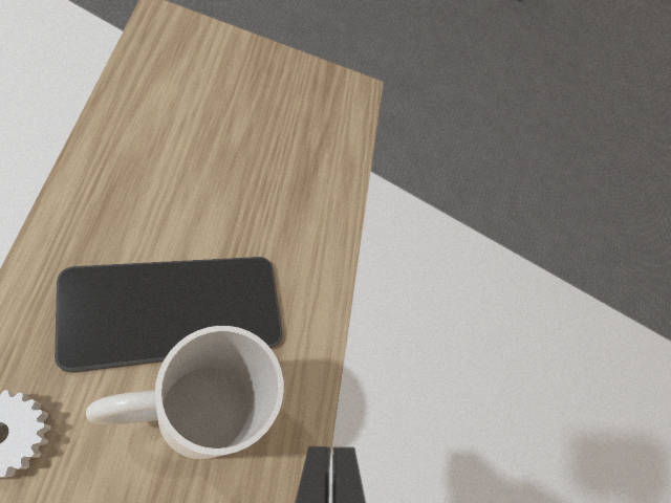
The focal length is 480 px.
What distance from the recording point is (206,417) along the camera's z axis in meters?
0.339

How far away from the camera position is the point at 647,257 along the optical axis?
1.887m

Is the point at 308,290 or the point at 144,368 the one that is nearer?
the point at 144,368

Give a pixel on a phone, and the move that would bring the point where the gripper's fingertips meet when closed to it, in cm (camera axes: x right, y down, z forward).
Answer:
(158, 308), offset (-13.0, -3.9, 18.3)

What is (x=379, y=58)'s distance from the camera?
73.26 inches

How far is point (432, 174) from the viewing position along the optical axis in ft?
5.597

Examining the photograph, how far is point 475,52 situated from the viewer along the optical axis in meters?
2.065

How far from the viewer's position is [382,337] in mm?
411

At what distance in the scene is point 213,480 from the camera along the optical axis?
1.078 feet

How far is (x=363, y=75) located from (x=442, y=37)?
1724 mm

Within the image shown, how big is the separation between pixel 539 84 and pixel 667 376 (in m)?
1.926

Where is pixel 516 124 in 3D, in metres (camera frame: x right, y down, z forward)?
(0.742, -0.523, 1.961)

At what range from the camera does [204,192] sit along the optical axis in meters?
0.414

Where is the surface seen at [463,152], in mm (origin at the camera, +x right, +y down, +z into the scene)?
(484, -373, 1800)

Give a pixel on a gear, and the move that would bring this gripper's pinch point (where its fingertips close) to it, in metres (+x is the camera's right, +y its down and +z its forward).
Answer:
[21,432], offset (-0.189, 0.028, 0.117)

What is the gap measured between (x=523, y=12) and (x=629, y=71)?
2.054 feet

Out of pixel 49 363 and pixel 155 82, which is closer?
pixel 49 363

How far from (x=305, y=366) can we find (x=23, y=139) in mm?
289

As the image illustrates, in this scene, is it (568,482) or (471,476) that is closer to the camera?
(471,476)

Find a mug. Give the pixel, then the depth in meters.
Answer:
[206,394], 0.345 meters
